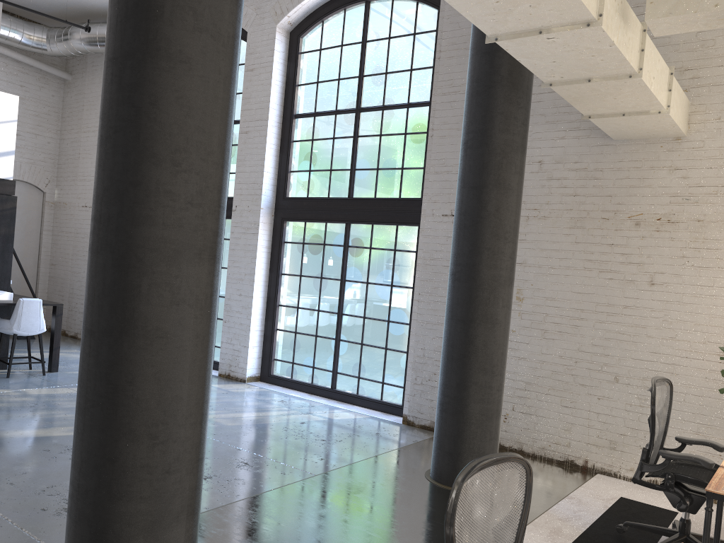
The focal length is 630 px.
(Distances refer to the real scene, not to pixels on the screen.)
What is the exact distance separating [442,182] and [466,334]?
7.59ft

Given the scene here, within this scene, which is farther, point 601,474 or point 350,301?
point 350,301

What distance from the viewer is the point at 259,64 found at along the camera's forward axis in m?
8.41

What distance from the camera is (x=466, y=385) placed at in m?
4.88

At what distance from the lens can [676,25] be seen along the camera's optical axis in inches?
133

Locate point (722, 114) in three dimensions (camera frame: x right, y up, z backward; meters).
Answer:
(2.97, 1.37, -5.15)

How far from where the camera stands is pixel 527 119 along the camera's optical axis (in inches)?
194

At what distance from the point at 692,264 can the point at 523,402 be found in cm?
196

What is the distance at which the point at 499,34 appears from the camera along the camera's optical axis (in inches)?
137

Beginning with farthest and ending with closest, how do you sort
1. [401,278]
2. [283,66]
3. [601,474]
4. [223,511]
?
1. [283,66]
2. [401,278]
3. [601,474]
4. [223,511]

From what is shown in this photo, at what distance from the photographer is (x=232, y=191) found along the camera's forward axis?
9087 millimetres

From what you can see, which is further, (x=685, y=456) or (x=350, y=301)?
(x=350, y=301)

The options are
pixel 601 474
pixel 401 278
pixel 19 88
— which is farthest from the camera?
pixel 19 88

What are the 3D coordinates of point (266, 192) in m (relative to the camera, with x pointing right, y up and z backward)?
(-1.27, 1.18, -8.35)

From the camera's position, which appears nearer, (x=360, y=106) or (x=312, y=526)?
(x=312, y=526)

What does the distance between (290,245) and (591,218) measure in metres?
4.03

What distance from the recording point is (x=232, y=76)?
2.56 m

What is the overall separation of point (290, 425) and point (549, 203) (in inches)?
132

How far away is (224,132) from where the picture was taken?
254cm

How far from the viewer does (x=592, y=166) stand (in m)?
5.76

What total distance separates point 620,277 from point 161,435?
4455 mm

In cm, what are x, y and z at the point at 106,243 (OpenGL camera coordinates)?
(-97, 14, -238)

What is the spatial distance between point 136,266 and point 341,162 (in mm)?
5775
